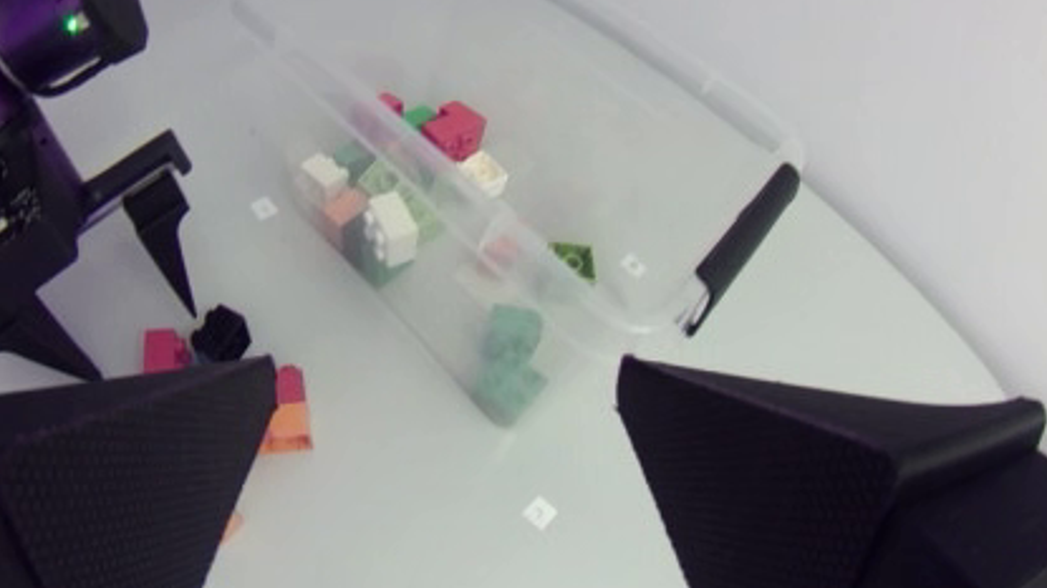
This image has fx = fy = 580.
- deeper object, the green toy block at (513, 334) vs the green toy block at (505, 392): the green toy block at (505, 392)
